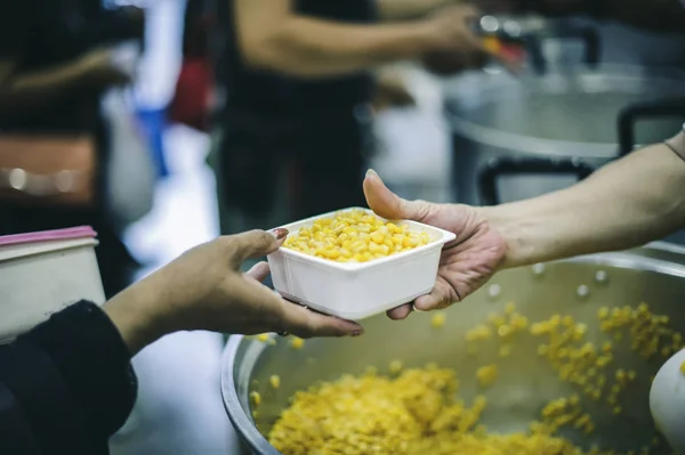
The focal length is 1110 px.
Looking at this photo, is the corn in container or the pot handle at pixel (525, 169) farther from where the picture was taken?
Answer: the pot handle
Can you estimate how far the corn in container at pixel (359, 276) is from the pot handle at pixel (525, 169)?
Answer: approximately 38 centimeters
